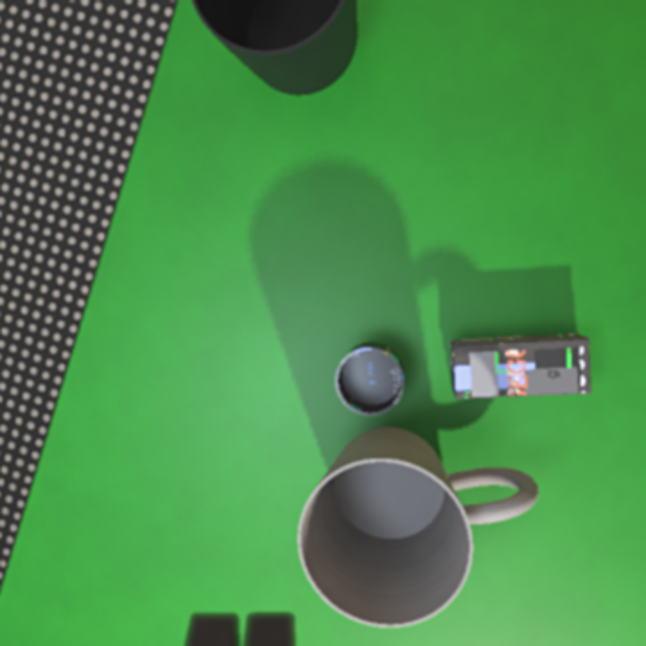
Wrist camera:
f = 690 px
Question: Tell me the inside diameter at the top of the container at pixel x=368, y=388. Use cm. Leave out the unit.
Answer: 3.7

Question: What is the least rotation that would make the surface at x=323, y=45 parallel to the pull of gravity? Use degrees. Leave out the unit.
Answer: 2

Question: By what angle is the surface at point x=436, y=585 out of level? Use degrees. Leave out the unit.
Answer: 86

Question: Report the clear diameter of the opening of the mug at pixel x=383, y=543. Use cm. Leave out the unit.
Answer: 8.3

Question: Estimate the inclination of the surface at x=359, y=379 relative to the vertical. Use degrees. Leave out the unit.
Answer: 90

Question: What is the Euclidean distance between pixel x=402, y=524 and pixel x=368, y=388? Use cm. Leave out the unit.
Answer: 8.9

